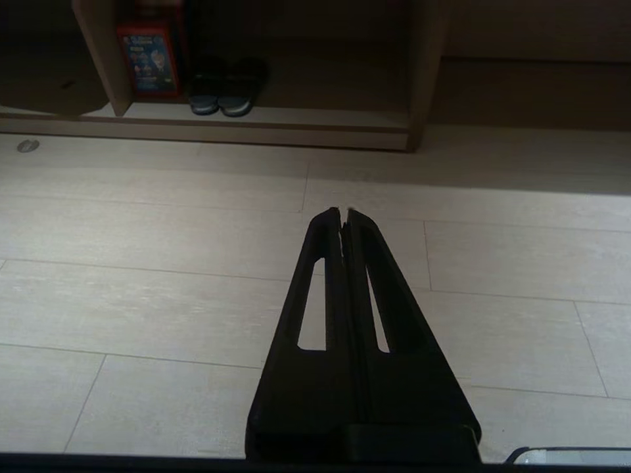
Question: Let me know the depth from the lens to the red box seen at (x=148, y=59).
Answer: About 1.137 meters.

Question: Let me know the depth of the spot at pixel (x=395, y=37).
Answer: About 1.413 meters.

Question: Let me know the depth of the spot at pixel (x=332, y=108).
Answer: About 1.177 meters.

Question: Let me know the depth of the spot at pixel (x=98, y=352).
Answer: About 0.786 meters.

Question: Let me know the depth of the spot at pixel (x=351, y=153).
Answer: About 1.166 meters.

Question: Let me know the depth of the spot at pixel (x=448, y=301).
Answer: About 0.867 meters.

